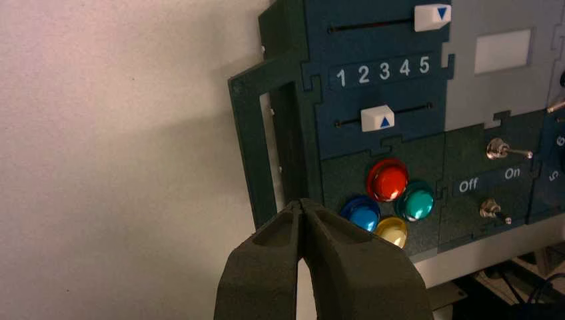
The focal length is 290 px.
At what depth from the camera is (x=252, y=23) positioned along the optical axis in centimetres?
23.4

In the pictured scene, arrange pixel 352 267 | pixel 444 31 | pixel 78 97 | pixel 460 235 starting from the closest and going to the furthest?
pixel 352 267, pixel 444 31, pixel 78 97, pixel 460 235

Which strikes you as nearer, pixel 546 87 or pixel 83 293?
pixel 546 87

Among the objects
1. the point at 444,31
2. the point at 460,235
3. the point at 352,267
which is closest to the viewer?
the point at 352,267

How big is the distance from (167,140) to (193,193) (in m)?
0.053

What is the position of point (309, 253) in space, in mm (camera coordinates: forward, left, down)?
(118, -11, 38)

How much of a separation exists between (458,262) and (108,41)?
46.3 cm

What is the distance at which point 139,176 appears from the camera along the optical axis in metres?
0.244

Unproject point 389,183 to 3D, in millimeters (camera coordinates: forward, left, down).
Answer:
(199, -74, 16)

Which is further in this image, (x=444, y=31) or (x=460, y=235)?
(x=460, y=235)

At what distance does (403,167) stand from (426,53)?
7.7 cm

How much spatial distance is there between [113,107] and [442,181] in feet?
0.861

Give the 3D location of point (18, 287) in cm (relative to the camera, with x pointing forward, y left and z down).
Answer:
(24.2, 22.3, 10.7)

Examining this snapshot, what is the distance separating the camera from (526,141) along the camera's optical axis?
238mm

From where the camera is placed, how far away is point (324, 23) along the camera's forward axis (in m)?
0.164

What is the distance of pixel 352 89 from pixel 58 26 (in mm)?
207

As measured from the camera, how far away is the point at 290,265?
0.076 meters

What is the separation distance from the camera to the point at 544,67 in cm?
22.1

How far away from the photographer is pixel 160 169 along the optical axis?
0.247 meters

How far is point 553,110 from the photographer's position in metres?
0.232

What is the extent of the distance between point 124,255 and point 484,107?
1.061 feet

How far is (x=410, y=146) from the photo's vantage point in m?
0.206

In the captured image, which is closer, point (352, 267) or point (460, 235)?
point (352, 267)
